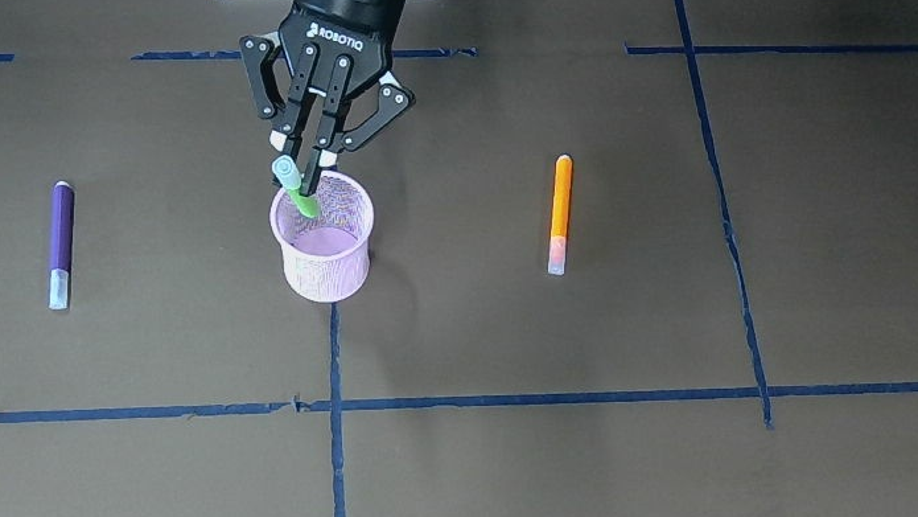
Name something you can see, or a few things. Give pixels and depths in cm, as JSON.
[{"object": "orange highlighter pen", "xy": [559, 226], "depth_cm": 91.6}, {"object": "purple highlighter pen", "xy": [62, 193], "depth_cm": 90.2}]
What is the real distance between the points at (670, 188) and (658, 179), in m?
0.016
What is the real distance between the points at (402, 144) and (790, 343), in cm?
43.2
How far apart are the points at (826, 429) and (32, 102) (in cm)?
85.2
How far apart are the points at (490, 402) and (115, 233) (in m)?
0.400
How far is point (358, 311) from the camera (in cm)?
87.5
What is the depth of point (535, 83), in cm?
98.9
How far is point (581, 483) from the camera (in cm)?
81.5
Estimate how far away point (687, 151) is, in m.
0.965
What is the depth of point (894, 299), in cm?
90.5
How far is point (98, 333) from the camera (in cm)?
85.2
